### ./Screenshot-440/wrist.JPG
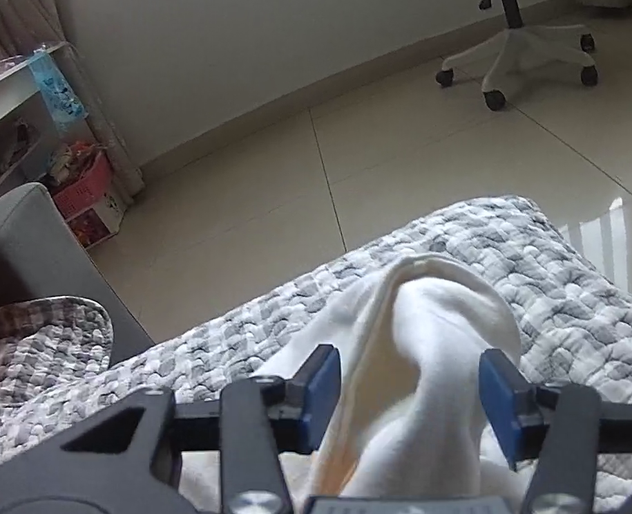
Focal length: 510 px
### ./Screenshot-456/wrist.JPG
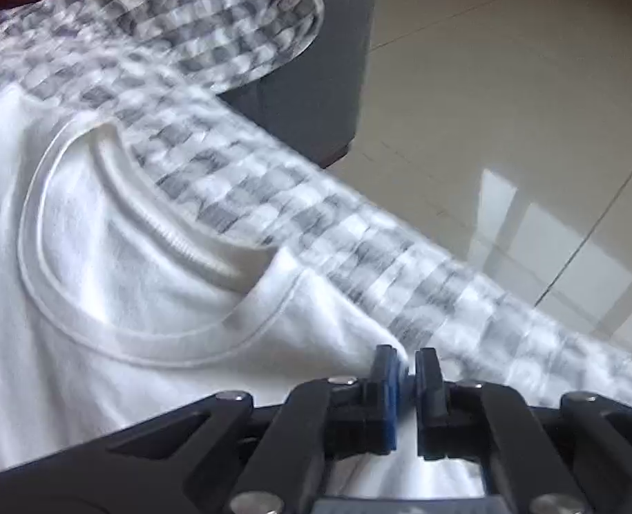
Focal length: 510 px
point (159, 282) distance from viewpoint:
0.21 meters
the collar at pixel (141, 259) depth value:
0.22 meters
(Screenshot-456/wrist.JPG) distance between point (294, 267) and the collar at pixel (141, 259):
0.07 meters
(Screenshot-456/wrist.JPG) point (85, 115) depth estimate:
0.26 meters
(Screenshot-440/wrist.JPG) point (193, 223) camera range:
1.68 meters
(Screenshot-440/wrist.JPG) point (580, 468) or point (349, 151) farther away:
point (349, 151)
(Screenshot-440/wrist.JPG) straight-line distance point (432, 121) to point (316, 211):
0.48 meters
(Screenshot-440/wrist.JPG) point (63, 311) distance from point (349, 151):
1.13 meters
